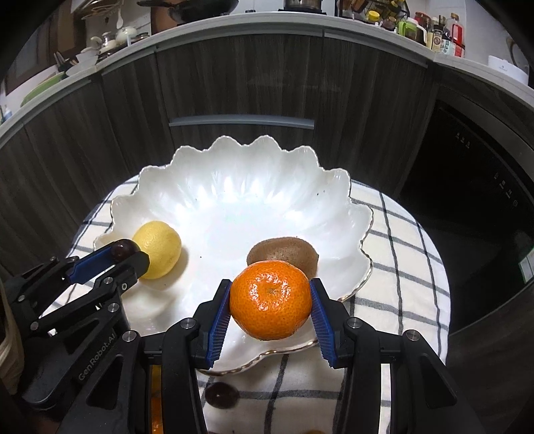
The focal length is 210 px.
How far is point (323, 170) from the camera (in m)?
0.239
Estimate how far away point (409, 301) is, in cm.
18.9
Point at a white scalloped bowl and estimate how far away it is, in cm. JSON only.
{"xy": [229, 196], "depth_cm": 28.5}
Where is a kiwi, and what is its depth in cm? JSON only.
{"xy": [293, 250], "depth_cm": 16.5}
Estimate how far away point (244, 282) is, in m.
0.103
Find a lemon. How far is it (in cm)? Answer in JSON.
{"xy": [156, 238], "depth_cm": 17.9}
